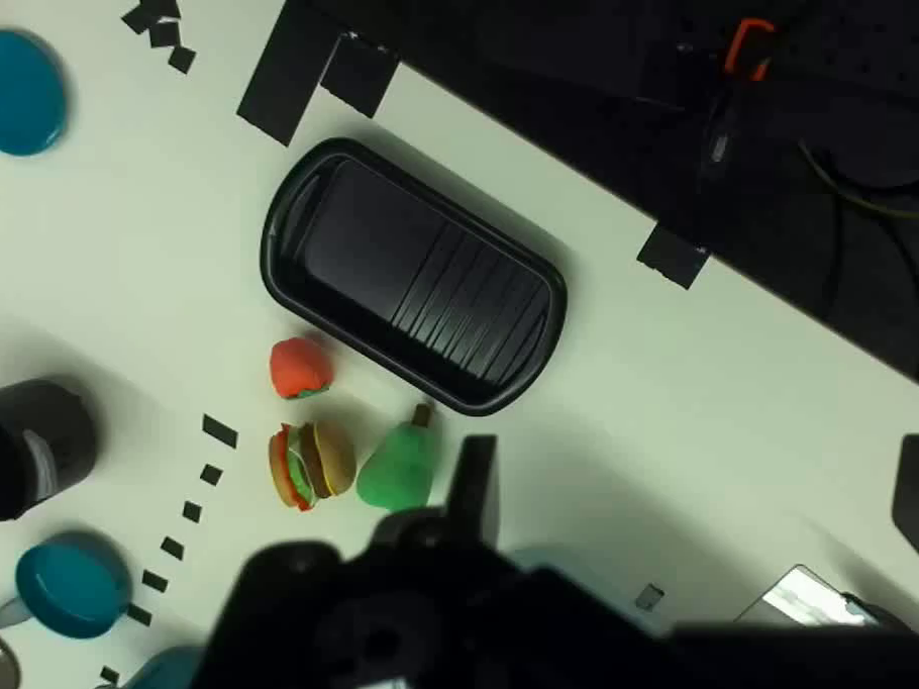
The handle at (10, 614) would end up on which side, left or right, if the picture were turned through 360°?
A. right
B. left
B. left
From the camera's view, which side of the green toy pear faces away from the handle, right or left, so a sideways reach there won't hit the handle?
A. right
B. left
A. right
